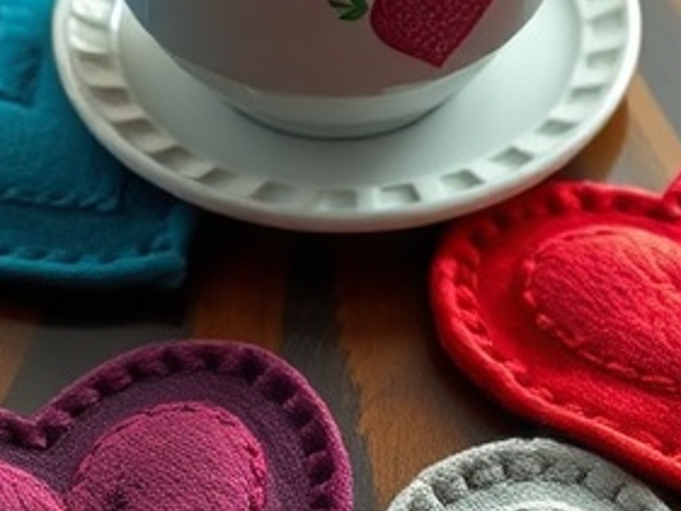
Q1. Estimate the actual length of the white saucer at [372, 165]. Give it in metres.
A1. 0.110 m.

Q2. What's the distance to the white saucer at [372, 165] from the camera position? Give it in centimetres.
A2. 66.0 cm.

